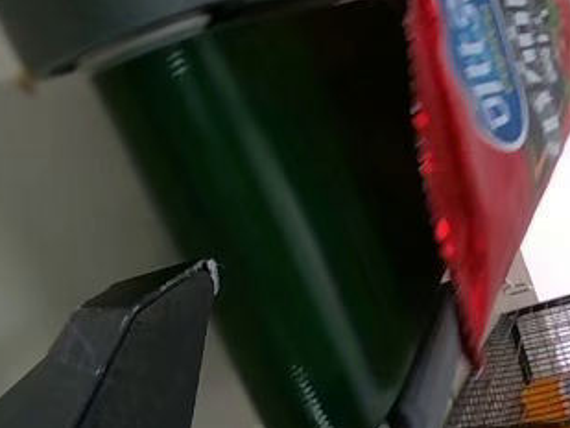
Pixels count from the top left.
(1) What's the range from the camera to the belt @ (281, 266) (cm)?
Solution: ~12.6 cm.
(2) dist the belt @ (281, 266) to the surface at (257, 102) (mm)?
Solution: ~28 mm.
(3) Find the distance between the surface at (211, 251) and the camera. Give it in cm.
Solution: ~12.5 cm.
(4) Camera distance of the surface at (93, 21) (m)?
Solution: ~0.109 m.
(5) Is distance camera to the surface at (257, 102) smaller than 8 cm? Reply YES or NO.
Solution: NO.
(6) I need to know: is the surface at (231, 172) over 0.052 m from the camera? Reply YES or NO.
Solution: YES.
